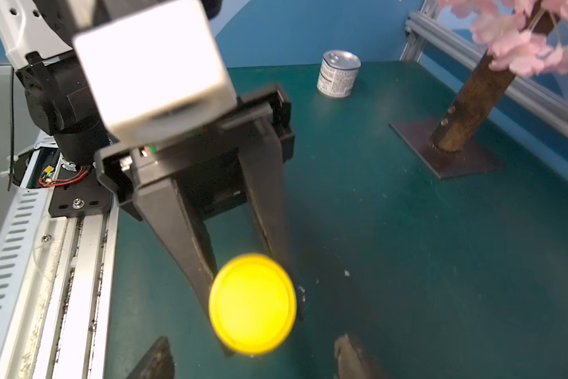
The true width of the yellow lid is 0.033 m.
